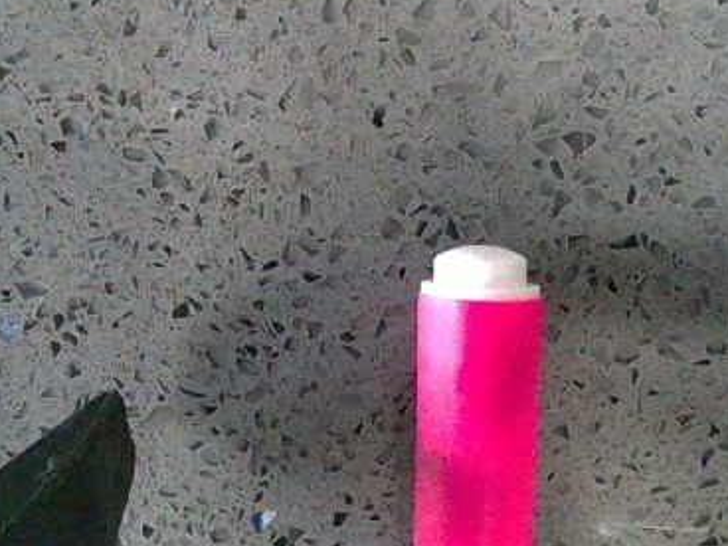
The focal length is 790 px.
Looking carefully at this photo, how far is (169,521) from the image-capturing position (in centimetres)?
11.3

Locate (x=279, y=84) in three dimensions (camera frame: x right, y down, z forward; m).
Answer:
(-0.011, -0.026, 0.107)

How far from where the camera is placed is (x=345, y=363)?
0.107 metres

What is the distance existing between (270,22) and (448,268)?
4.2 centimetres

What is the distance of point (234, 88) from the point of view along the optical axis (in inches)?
4.24

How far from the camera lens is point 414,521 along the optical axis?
0.101 m

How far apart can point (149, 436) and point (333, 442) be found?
0.087ft

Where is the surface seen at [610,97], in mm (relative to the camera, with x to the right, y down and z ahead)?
(32, -22, 100)

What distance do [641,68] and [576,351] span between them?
37mm

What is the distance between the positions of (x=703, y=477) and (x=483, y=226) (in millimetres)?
43

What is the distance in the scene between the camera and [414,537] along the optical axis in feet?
0.332

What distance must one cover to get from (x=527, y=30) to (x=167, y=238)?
5.6 cm

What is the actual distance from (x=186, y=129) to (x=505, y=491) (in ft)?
0.208

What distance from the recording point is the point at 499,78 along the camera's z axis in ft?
0.334

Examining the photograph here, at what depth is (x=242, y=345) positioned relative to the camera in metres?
0.109

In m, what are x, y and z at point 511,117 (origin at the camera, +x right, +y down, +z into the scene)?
(0.019, -0.020, 0.102)

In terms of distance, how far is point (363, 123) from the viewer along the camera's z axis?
105 mm

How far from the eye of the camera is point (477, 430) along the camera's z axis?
9.3 cm
